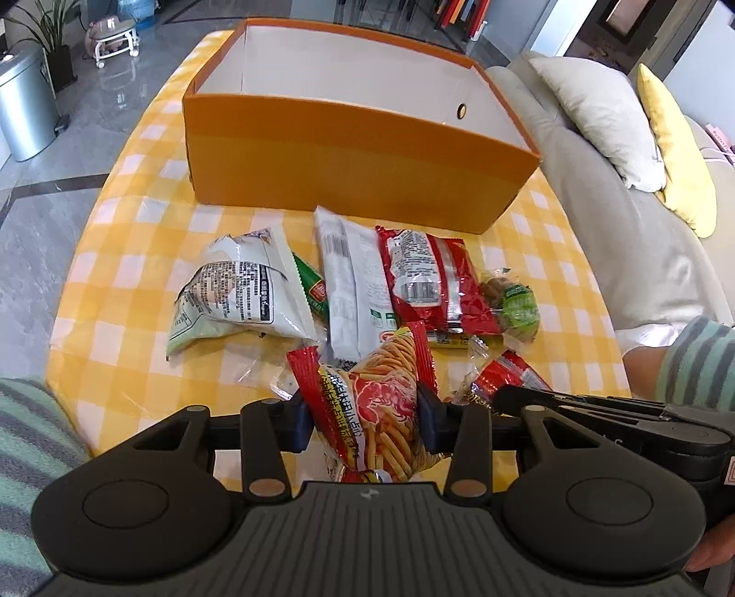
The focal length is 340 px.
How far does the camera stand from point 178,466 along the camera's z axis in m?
0.06

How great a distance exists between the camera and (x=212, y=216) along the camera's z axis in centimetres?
27.4

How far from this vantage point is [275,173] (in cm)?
25.6

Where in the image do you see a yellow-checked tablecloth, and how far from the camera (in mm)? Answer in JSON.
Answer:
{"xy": [137, 256], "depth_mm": 237}

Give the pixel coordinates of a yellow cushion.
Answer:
(675, 152)

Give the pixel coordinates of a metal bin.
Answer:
(23, 106)

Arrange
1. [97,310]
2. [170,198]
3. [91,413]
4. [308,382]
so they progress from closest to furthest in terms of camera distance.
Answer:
[308,382] < [91,413] < [97,310] < [170,198]

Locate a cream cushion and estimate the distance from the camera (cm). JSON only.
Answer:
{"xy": [592, 115], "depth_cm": 56.1}

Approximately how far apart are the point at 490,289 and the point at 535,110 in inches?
26.77

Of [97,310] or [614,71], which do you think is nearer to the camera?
[97,310]

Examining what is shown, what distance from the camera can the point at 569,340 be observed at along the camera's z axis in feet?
1.02

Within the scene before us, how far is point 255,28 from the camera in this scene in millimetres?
284

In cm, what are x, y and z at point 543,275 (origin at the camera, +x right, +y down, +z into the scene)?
(19.3, -3.4, 34.3)

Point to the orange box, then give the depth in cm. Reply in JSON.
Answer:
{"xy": [348, 152], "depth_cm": 24.3}

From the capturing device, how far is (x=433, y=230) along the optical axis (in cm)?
33.1

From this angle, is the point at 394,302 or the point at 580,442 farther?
the point at 394,302

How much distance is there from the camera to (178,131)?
1.032ft

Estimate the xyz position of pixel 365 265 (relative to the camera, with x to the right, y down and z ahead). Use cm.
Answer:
(-0.3, -3.2, 26.5)

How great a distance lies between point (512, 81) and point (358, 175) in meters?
0.81

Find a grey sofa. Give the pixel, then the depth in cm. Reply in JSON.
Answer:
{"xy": [611, 220], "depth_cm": 50.6}

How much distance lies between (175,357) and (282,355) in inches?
3.10

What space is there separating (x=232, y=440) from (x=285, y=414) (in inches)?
0.80

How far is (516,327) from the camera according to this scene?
25.7 centimetres
